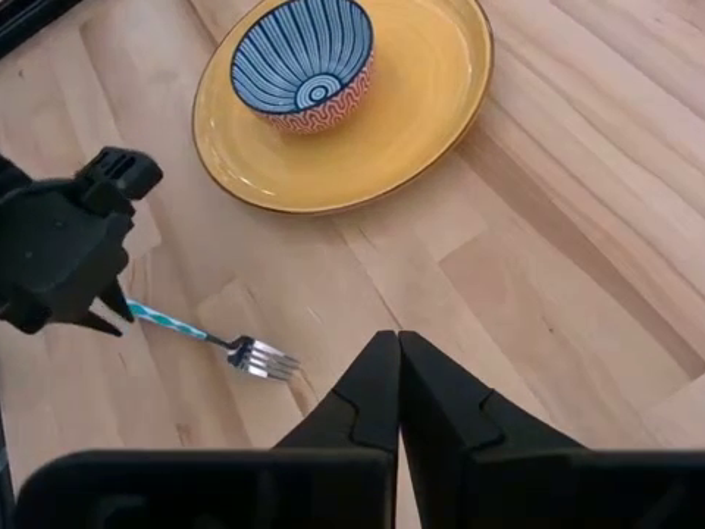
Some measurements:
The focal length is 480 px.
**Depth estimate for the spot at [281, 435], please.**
329 mm

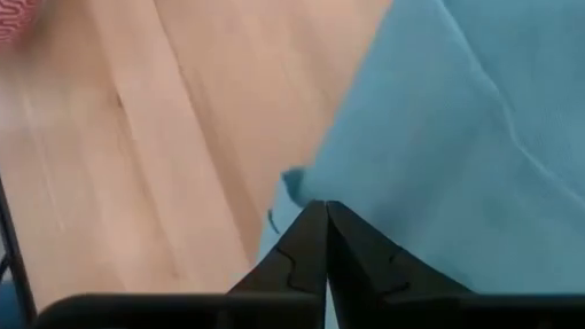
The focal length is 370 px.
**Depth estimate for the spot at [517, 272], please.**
98 mm

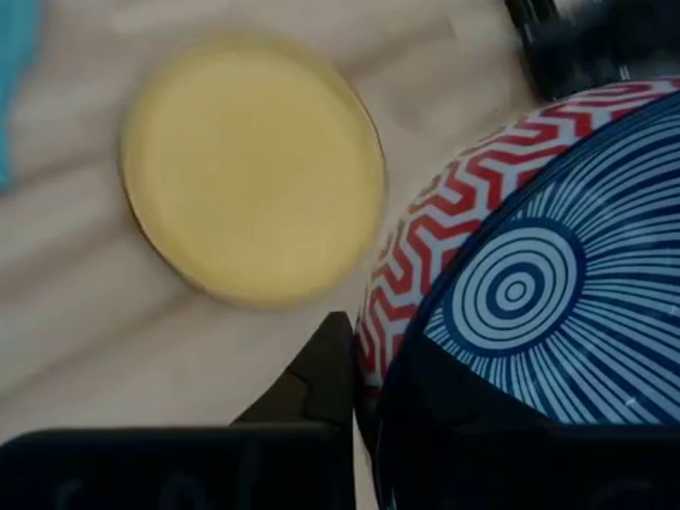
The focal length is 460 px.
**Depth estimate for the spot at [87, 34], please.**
399 mm

